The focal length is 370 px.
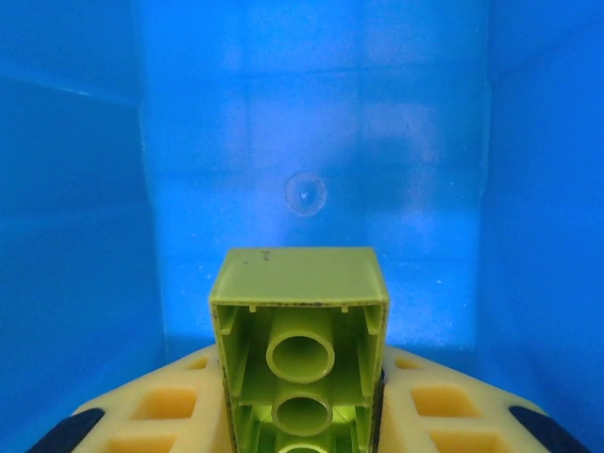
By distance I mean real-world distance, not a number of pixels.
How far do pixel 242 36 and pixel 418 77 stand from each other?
65mm

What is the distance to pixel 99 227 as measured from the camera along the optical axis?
122mm

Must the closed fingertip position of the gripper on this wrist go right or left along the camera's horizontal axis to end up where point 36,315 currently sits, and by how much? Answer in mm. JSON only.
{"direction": "left", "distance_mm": 71}

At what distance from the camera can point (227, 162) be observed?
0.14 m

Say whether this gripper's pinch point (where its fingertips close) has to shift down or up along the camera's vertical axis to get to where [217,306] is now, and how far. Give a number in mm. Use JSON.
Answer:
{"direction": "up", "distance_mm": 21}

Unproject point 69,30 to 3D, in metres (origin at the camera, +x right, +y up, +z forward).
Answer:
(-0.070, 0.060, 0.113)

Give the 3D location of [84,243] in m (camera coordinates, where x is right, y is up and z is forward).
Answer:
(-0.067, -0.005, 0.115)

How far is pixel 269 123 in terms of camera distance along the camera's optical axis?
0.452 feet

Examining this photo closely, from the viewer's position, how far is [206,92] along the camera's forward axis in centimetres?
13.9

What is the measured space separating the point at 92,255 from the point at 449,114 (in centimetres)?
12.8

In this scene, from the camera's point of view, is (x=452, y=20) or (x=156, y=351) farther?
(x=156, y=351)

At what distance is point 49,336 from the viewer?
10.2 cm

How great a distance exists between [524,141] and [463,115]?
2.7cm

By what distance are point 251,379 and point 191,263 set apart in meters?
0.08

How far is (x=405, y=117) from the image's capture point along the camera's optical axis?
0.13m

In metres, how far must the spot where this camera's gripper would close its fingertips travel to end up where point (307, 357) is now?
0.02

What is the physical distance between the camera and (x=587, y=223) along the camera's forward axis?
7.9 centimetres

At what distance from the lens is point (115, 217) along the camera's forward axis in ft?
0.43

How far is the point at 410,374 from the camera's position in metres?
0.07

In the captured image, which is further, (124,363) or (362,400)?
(124,363)

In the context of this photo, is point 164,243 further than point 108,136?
Yes

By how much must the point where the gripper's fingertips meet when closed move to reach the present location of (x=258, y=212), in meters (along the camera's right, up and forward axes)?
(-0.017, 0.041, 0.051)

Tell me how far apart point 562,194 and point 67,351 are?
0.14m

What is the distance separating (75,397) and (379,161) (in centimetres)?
12.4

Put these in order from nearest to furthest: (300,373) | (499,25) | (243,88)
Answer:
1. (300,373)
2. (499,25)
3. (243,88)

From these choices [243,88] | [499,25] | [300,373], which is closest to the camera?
[300,373]

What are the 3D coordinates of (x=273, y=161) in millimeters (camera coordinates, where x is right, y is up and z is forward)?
(-9, 25, 140)
